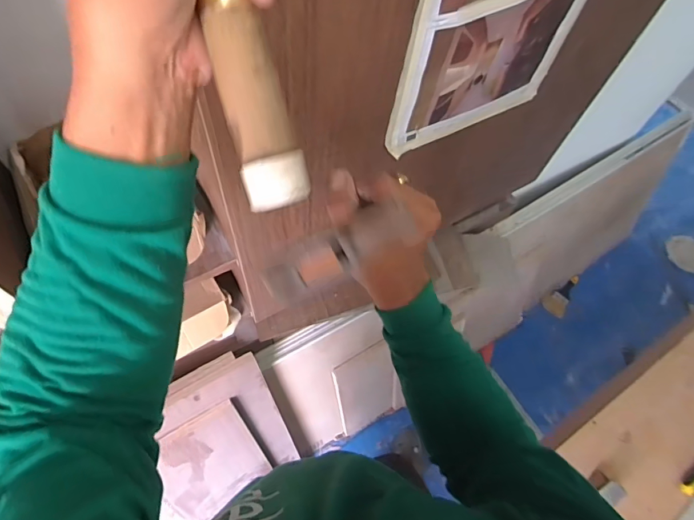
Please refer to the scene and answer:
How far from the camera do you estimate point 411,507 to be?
1.122ft

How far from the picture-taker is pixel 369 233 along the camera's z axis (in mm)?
384

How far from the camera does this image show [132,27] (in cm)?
19.0

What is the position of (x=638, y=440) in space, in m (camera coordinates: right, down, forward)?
(0.634, 0.394, 0.993)

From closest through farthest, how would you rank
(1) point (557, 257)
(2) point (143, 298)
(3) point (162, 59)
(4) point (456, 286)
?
(3) point (162, 59) → (2) point (143, 298) → (4) point (456, 286) → (1) point (557, 257)

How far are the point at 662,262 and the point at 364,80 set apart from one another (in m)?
2.128

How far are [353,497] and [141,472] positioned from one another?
6.59 inches

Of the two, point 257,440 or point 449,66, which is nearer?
point 449,66

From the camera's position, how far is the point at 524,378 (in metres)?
1.730

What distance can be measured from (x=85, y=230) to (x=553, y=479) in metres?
0.434

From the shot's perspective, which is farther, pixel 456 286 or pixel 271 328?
pixel 456 286

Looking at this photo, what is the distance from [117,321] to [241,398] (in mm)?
792

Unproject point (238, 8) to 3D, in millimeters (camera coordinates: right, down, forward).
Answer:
(-52, -121, 211)

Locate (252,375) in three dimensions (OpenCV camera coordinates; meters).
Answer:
(-0.212, 0.259, 0.989)

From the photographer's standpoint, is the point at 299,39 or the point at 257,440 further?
the point at 257,440

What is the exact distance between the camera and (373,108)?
569 mm

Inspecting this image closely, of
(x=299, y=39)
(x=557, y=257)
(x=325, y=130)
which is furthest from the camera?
(x=557, y=257)

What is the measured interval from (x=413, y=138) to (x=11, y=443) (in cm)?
58.2

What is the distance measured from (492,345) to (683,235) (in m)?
1.260

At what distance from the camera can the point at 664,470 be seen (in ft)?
3.182

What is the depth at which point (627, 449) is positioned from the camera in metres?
0.998

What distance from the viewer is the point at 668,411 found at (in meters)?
1.058

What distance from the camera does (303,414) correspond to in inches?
55.84
